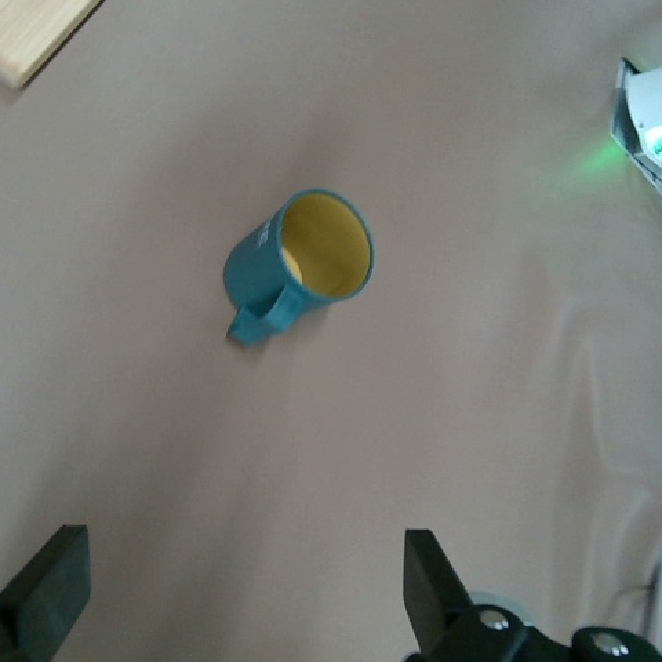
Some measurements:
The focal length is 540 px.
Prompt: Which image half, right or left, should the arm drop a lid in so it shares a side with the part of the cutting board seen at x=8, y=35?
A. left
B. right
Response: A

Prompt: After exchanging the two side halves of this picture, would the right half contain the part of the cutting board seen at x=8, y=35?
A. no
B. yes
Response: B

